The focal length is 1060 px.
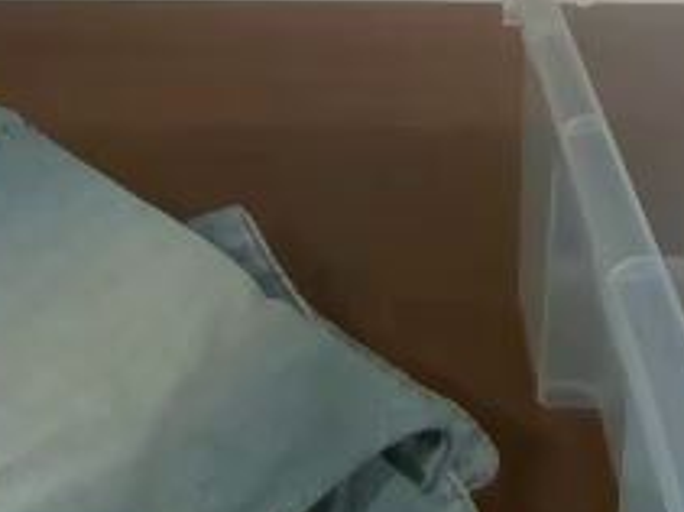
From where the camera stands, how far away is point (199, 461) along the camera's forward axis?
264mm

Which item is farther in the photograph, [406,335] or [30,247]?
[406,335]

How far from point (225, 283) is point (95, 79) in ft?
0.77

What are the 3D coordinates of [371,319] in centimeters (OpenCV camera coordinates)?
(1.0, 2.2, 38.0)

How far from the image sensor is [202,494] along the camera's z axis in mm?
254

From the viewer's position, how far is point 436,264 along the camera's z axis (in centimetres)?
40.6

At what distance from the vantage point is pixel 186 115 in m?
0.49

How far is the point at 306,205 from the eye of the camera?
17.10 inches

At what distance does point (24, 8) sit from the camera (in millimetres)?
588

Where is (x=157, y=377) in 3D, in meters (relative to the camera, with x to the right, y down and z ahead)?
(-0.054, 0.034, 0.308)

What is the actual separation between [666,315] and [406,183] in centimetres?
25.6

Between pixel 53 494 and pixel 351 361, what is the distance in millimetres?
84

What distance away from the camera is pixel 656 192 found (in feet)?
1.26

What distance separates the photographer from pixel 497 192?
443 millimetres

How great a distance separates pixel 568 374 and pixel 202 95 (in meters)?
0.24

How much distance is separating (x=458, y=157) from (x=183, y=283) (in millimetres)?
178

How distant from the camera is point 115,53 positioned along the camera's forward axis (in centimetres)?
54.4

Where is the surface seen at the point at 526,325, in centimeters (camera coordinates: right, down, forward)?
(6.4, 2.4, 37.5)

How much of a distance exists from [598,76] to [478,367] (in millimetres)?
107
